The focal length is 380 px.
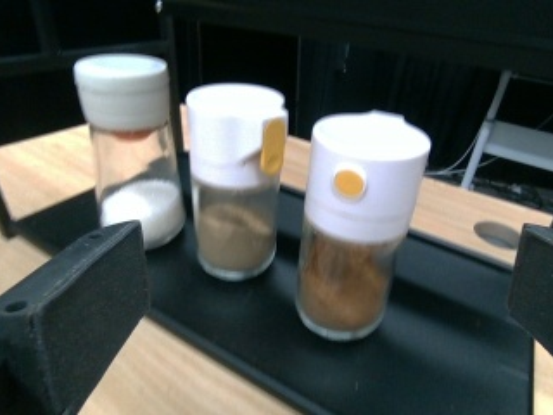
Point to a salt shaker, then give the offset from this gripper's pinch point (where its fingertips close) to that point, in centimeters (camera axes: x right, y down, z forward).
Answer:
(130, 147), offset (-11.2, -4.9, 14.5)

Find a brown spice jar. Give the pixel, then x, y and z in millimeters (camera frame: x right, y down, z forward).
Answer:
(355, 222), at (39, 7, 183)

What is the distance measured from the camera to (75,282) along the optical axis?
0.222 feet

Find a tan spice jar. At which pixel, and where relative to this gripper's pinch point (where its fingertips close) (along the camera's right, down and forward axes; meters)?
[235,177], offset (-0.038, -0.027, 0.113)

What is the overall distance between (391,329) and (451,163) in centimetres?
189.3

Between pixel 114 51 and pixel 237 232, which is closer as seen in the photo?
pixel 237 232

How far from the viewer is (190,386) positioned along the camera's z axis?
0.216 m

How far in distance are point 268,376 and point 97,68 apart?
0.694 feet

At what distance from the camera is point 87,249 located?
3.05 inches

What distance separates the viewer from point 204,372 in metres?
0.224

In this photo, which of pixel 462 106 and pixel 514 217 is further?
pixel 462 106

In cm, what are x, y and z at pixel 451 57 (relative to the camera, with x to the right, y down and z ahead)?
(12.3, -10.5, 25.6)

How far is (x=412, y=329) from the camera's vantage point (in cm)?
24.5

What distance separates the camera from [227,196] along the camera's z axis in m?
0.234

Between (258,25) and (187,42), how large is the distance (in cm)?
120.9

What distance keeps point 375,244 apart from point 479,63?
0.157 meters

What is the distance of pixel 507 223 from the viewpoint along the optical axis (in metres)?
0.389

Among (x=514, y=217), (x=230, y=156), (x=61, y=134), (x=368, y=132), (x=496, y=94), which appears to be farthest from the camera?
(x=496, y=94)

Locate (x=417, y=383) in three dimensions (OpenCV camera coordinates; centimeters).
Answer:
(8.2, 10.1, 21.2)

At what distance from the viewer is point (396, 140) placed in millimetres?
182
